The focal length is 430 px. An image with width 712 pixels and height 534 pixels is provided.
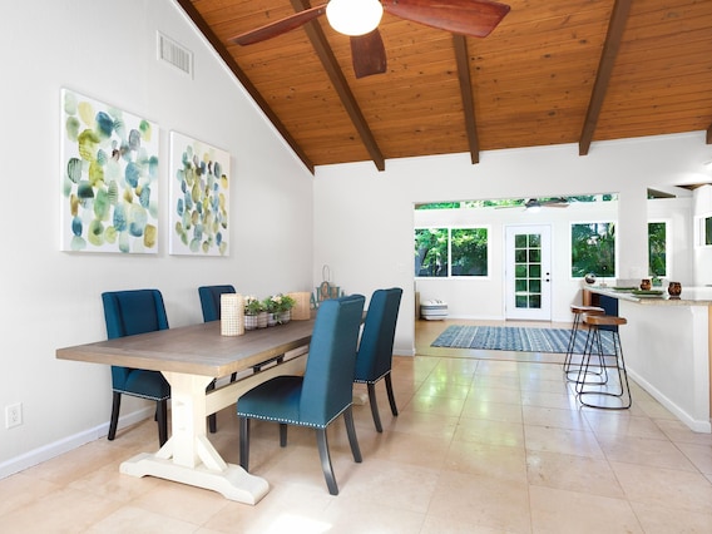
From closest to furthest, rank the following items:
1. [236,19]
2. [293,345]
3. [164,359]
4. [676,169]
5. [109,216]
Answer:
[164,359], [293,345], [109,216], [236,19], [676,169]

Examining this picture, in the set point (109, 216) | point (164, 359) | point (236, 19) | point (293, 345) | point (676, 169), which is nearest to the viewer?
point (164, 359)

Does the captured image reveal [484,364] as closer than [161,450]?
No

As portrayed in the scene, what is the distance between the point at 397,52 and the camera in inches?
157

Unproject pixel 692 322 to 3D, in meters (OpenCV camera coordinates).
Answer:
(2.33, 0.39, 3.04)

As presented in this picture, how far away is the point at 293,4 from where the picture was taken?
345cm

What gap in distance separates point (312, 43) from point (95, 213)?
230 cm

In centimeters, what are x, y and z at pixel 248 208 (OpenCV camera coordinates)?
(-112, -61, 452)

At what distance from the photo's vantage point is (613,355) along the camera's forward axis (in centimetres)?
532

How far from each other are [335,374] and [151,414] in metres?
1.93

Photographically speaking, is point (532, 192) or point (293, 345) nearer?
point (293, 345)

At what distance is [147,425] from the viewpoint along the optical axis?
3095mm

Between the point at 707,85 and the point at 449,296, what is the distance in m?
5.91

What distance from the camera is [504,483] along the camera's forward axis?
2.26 m

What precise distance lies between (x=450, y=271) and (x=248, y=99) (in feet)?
19.9

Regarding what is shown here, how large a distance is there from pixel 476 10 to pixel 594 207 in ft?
25.2

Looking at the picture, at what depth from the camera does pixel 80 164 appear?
271 cm

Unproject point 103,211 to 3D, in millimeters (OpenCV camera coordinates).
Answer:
(-1679, -370, 2854)

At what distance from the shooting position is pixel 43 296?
2520 mm

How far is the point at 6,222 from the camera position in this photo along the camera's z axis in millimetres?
2327

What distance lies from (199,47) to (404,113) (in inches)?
84.9

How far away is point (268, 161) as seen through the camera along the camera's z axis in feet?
16.1

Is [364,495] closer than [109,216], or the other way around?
[364,495]
